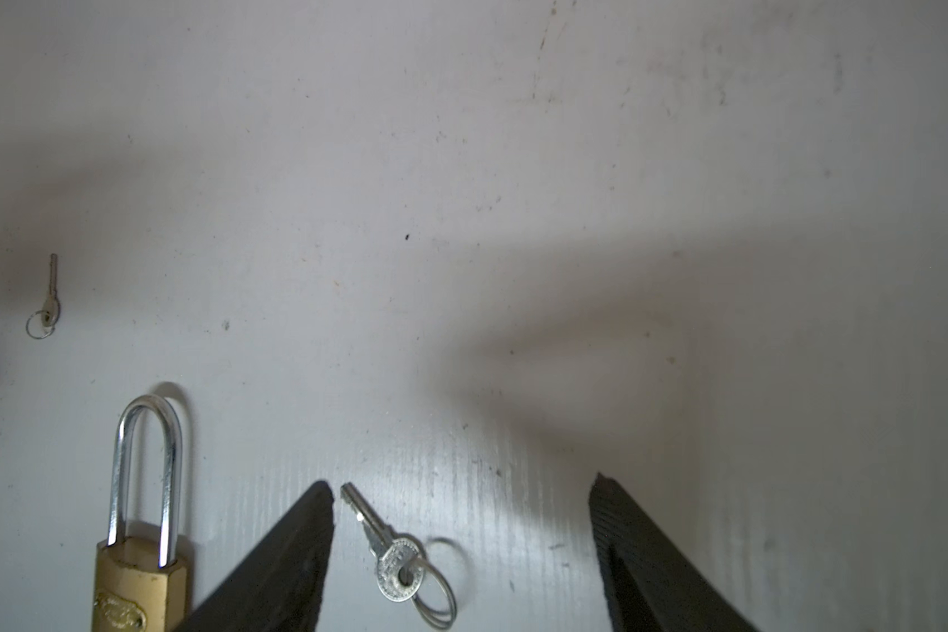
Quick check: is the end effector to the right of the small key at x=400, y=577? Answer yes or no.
yes
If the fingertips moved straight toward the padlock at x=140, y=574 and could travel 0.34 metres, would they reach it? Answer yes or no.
yes
